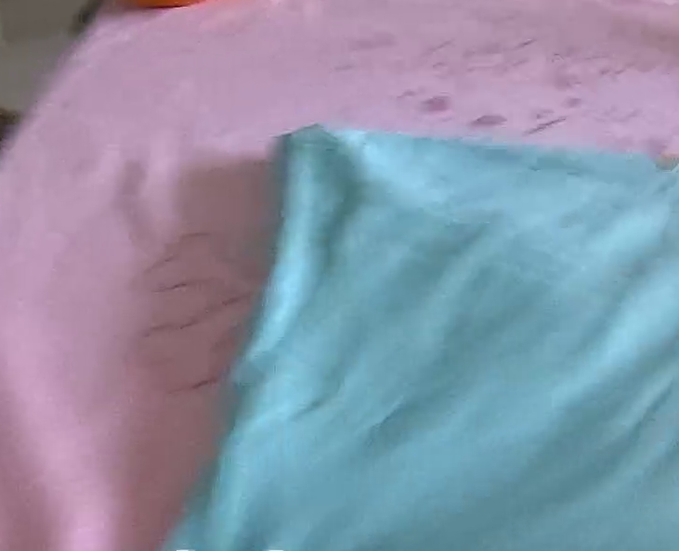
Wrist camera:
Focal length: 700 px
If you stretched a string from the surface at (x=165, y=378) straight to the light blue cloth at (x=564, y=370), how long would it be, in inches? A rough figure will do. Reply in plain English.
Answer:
Straight-line distance, the surface at (x=165, y=378) to the light blue cloth at (x=564, y=370): 5 inches.
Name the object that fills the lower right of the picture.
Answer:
A light blue cloth
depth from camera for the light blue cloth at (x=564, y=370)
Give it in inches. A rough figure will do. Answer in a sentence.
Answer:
From the lens, the light blue cloth at (x=564, y=370) is about 9 inches away.
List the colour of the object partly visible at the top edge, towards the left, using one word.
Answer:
Orange
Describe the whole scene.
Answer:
A light blue cloth with soft folds lies on a surface covered in pink fabric. The pink fabric has some darker marks and creases, and part of an orange object shows at the top edge. The image is slightly blurry.
